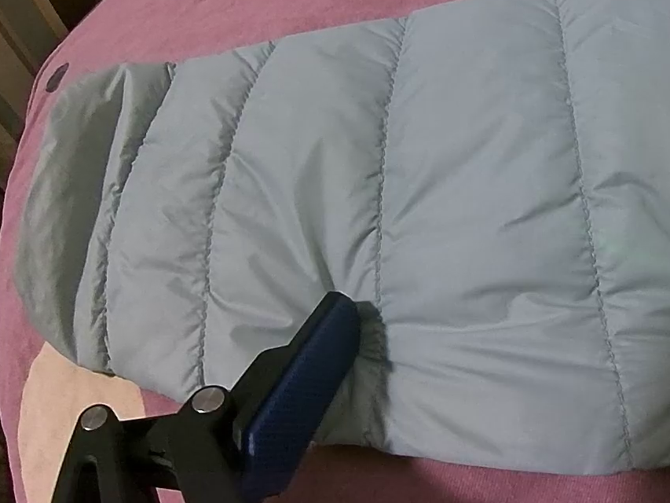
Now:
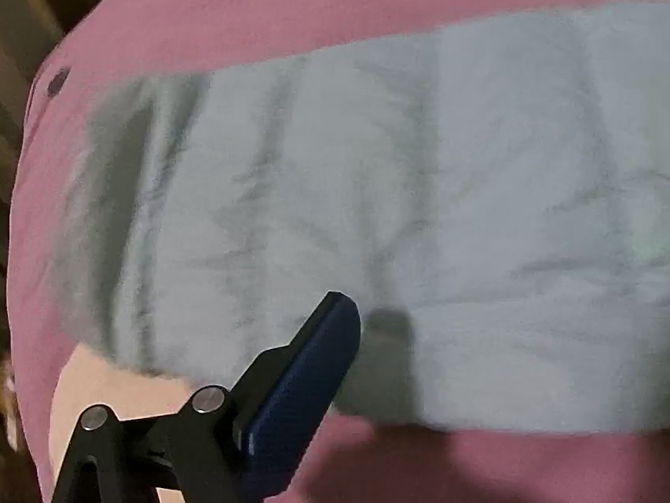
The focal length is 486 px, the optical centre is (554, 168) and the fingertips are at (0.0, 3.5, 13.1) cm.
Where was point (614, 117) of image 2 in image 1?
[590, 111]
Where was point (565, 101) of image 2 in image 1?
[536, 92]
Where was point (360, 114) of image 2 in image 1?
[315, 106]
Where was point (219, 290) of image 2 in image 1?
[172, 292]
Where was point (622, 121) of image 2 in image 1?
[599, 116]
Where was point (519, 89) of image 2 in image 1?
[491, 80]
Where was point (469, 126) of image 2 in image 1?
[435, 121]
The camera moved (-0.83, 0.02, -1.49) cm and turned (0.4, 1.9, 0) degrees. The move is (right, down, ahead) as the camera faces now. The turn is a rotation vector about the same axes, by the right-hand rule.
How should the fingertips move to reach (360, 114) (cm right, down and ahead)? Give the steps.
Same point in image 1: (315, 106)
Lens distortion: too large to triangulate
Depth ≈ 15.0 cm
Right of the camera ≈ -6.4 cm
Down from the camera ≈ -1.8 cm
From the fingertips = (right, down, depth) - fingertips = (-6.4, -1.8, 15.0) - (0.0, 3.5, 13.1) = (-6.4, -5.3, 1.9) cm
Would the fingertips close on that exact spot? no
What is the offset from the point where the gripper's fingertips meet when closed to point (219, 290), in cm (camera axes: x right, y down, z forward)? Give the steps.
Same point in image 1: (172, 292)
Lens distortion: too large to triangulate
Depth ≈ 11.8 cm
Right of the camera ≈ -10.1 cm
Down from the camera ≈ 3.7 cm
From the fingertips = (right, down, depth) - fingertips = (-10.1, 3.7, 11.8) - (0.0, 3.5, 13.1) = (-10.1, 0.2, -1.3) cm
Would the fingertips close on that exact spot? no
